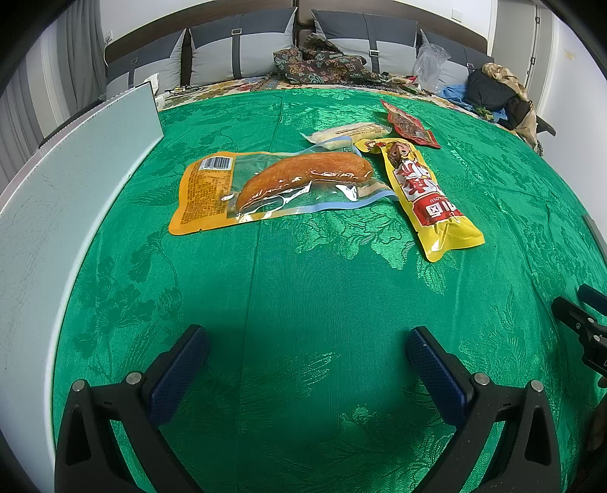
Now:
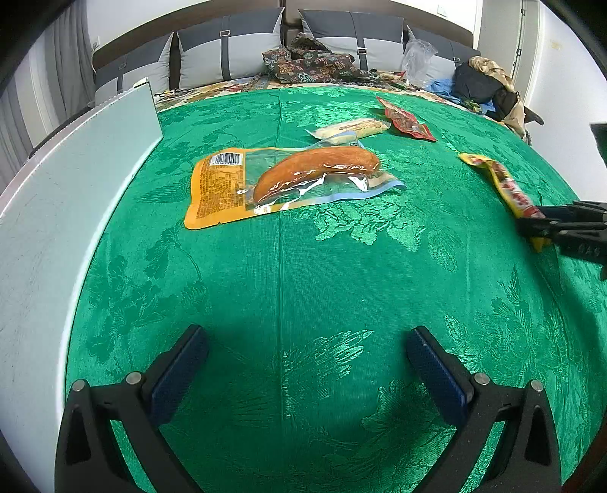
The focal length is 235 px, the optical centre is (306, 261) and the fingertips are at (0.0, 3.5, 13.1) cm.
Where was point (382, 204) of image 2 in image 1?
[371, 215]
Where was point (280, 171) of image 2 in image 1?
[265, 177]
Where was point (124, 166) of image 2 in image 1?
[121, 166]
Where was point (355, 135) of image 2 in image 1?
[350, 141]
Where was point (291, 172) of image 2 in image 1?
[275, 179]
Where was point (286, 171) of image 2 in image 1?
[271, 178]
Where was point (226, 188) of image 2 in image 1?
[211, 194]
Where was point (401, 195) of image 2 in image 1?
[393, 206]
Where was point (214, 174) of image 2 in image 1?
[202, 179]
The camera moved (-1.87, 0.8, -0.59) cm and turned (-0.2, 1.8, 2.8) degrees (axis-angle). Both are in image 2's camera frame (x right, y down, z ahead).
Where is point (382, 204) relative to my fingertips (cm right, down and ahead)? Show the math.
In image 1: (371, 215)
Lens distortion: too large to triangulate
Estimated depth: about 17.1 cm
Right of the camera: about 5.9 cm
Down from the camera: about -4.4 cm
Offset = (right, down, depth) - fingertips = (5.9, -4.4, 17.1) - (0.0, 3.5, 13.1) = (5.9, -7.9, 4.0) cm
Between the fingers? no
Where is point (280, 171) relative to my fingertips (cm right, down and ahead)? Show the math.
In image 1: (265, 177)
Lens distortion: small
Without the rotation = (265, 177) rotated by (0.2, -1.8, -2.8) degrees = (253, 178)
Parallax in x = 253 - 280 = -27 px
Pixels from centre = 253 - 306 = -53 px
Depth = (focal length * move right - pixels from centre * move ahead) / parallax = (235 * (-1.87) - (-53) * (-0.59)) / (-27) = (-439.45 - 31.27) / (-27) = -470.72 / (-27) = 17.4 cm
Right of the camera: about -2.1 cm
Down from the camera: about -7.1 cm
Offset = (right, down, depth) - fingertips = (-2.1, -7.1, 17.4) - (0.0, 3.5, 13.1) = (-2.1, -10.6, 4.3) cm
Between the fingers? no
